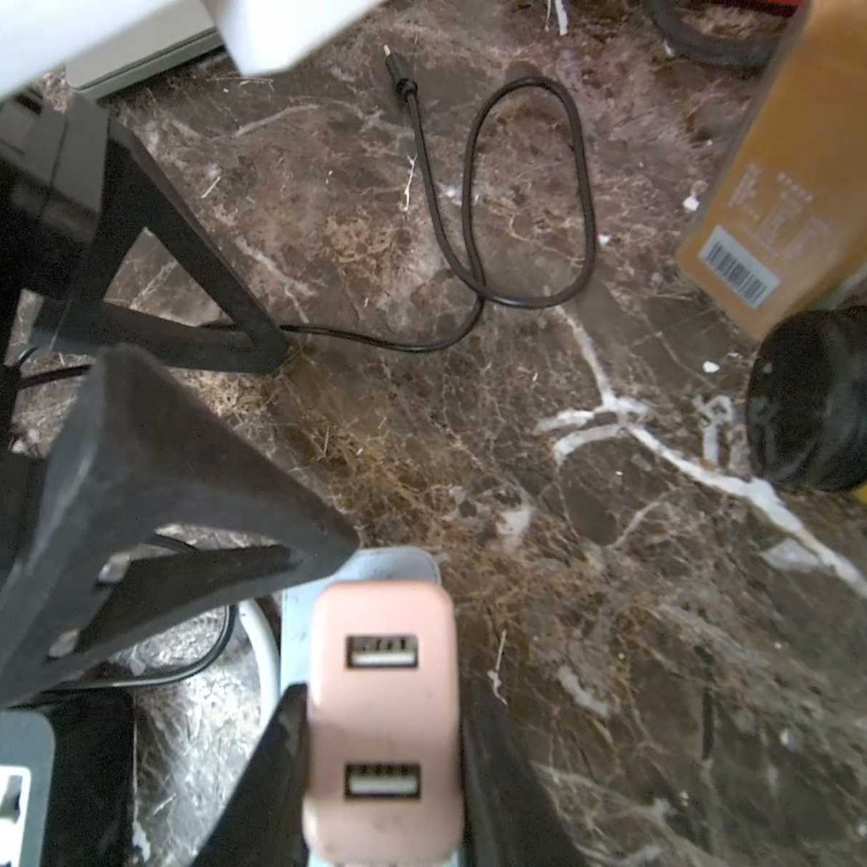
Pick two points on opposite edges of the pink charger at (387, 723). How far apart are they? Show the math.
Real span ≈ 2.4 cm
Edge pixels: (308, 723), (459, 723)
Span in pixels = 459 - 308 = 151 px
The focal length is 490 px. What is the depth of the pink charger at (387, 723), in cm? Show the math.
Distance from the camera = focal length × real span / span in pixels = 490 × 2.4 / 151 = 7.8 cm
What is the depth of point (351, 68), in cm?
22.3
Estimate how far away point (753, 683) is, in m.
0.131
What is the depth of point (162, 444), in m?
0.070
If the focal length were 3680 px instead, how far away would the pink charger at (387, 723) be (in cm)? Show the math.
Distance from the camera = focal length × real span / span in pixels = 3680 × 2.4 / 151 = 58.5 cm
